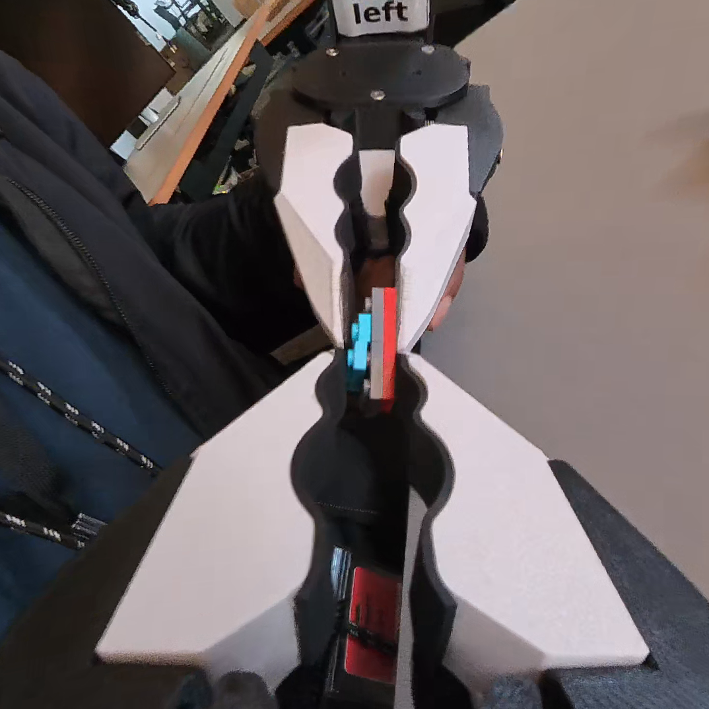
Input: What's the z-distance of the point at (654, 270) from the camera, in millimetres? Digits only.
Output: 242
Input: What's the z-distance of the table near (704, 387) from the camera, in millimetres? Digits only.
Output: 195
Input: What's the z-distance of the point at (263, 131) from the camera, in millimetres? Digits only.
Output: 212
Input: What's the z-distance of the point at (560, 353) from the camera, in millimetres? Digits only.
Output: 250
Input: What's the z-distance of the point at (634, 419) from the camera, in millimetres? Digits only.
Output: 205
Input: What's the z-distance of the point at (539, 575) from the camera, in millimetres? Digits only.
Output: 70
